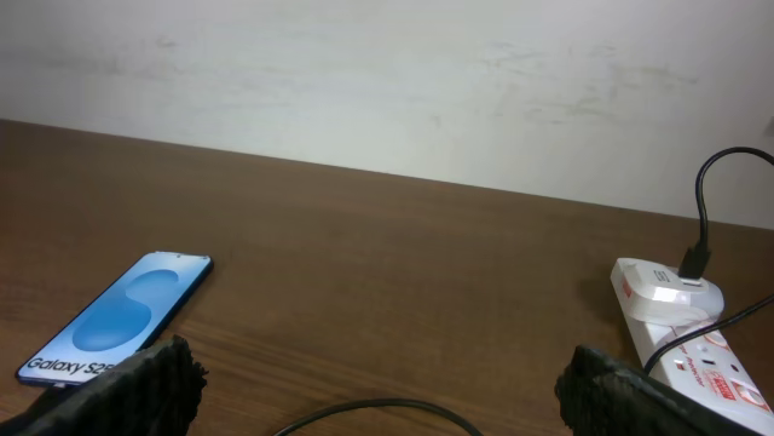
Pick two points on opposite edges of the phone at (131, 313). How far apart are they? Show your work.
Real size ≈ 15.5 cm
Opposite edges: (55, 383), (195, 255)
Size in pixels = √((195 - 55)² + (383 - 255)²) = 190 px
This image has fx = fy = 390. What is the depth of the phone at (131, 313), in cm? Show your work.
Distance from the camera = focal length × real size / size in pixels = 390 × 15.5 / 190 = 31.8 cm
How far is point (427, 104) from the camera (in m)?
0.584
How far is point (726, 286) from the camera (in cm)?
42.3
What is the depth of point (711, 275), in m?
0.440
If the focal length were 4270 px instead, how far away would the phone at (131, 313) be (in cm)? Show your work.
Distance from the camera = focal length × real size / size in pixels = 4270 × 15.5 / 190 = 348.3 cm
